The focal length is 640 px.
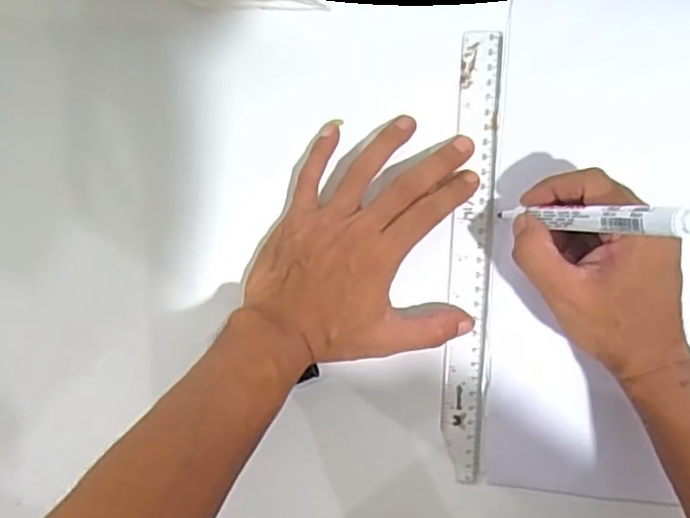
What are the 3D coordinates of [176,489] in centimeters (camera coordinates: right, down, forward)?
(-7.8, 10.7, 29.6)

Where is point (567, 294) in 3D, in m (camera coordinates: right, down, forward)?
(0.127, 0.020, 0.367)

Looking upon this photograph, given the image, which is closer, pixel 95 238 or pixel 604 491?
pixel 604 491

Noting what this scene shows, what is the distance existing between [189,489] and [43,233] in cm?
26.2

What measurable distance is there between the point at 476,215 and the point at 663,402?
0.160 m

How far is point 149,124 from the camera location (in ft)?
1.535

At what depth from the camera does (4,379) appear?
48.0 centimetres

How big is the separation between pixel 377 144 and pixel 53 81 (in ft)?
0.810

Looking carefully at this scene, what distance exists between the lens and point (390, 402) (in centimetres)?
44.5

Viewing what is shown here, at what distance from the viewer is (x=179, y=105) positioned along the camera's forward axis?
1.515 ft

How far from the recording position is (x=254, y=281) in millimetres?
436

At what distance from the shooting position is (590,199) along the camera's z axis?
0.369 m

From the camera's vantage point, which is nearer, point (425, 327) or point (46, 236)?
point (425, 327)

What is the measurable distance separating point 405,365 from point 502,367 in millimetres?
65

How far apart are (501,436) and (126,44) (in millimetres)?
383

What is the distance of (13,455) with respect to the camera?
1.560 feet

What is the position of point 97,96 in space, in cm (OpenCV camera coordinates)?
(-18.2, -11.9, 47.2)

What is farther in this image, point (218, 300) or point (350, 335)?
point (218, 300)

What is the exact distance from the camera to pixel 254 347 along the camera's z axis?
0.381 m

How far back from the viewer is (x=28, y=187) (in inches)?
18.73

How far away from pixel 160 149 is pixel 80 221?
8.0cm
